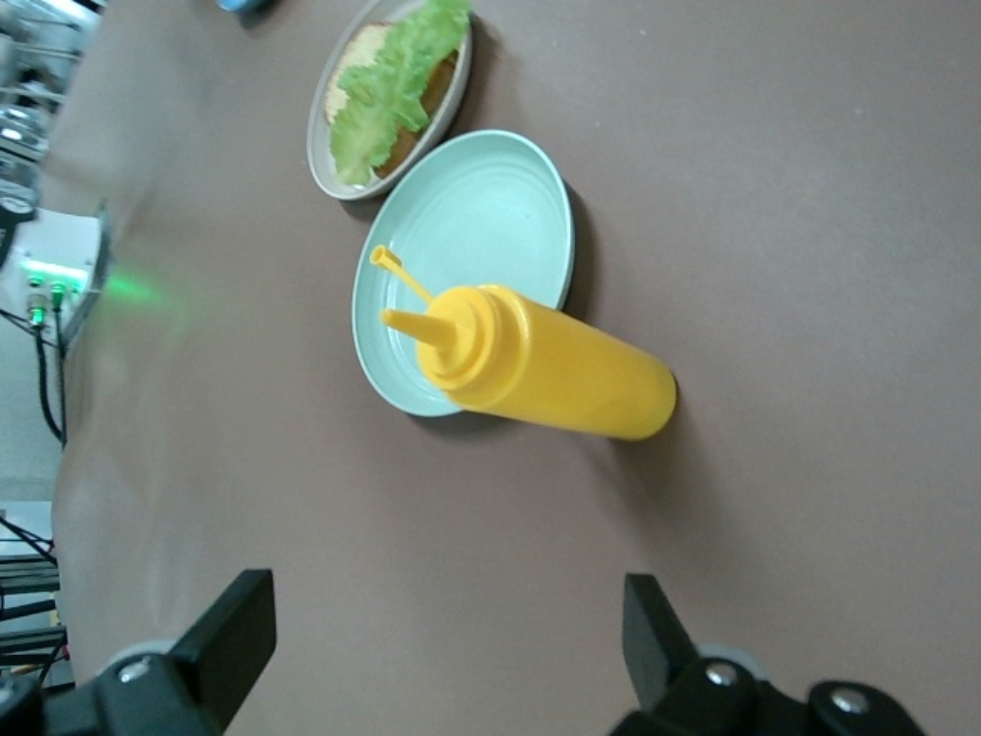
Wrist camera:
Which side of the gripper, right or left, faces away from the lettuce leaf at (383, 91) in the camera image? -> right
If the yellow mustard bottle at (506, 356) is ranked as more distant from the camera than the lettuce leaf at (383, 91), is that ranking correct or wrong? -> wrong
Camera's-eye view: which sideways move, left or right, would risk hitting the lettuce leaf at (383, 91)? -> left
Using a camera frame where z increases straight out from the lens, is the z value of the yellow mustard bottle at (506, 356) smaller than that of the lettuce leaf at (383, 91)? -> yes
